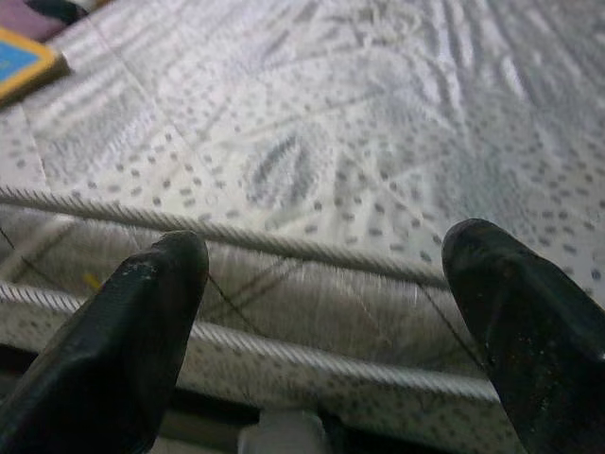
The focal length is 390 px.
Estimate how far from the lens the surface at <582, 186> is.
29.0 cm.
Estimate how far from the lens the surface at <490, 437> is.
30.2 cm.
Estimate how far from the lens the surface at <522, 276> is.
7.1 cm.
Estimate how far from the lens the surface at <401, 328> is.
23.2 cm.
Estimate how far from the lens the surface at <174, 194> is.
27.1 cm.
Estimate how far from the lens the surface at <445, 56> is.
44.4 cm.
